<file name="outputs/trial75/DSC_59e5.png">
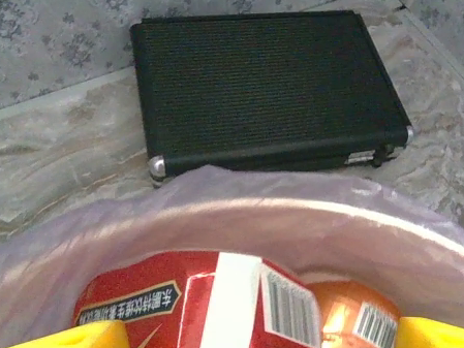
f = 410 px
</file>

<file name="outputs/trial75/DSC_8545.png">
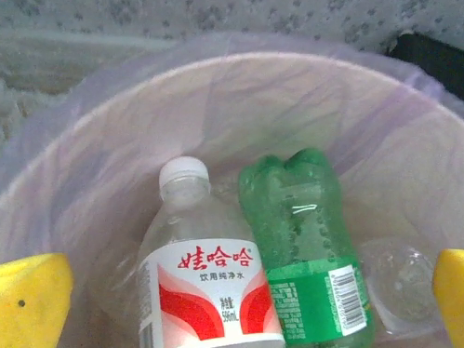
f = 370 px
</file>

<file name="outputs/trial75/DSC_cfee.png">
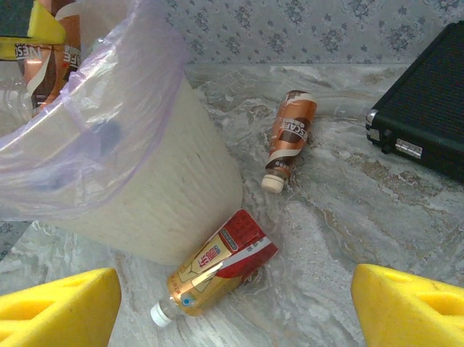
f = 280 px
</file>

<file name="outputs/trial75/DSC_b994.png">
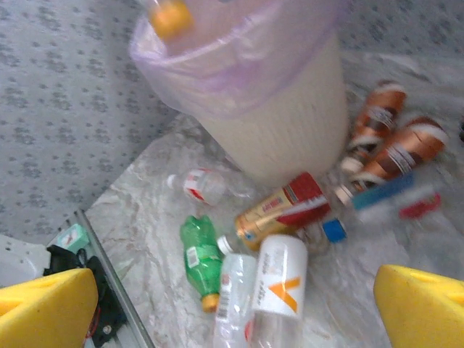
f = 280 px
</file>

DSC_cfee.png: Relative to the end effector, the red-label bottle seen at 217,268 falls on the left.
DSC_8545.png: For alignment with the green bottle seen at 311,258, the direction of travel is right.
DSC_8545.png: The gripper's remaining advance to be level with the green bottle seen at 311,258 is 77 millimeters.
